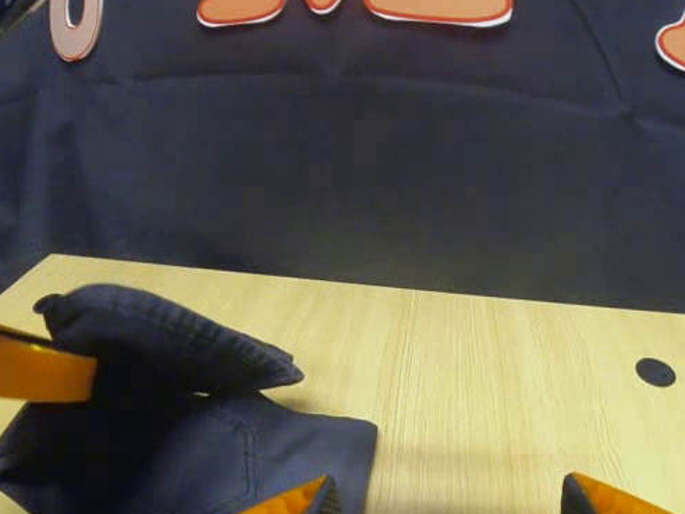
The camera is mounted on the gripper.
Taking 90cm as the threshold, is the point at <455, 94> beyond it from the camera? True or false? False.
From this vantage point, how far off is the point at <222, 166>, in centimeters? 59.3cm or so.
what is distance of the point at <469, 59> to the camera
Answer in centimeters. The camera is 42.3cm from the point at <469, 59>.
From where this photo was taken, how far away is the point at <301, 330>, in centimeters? Its depth is about 55.7cm.
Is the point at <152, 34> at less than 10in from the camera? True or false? False.
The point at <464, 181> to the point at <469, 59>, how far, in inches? Straight line: 6.6in.
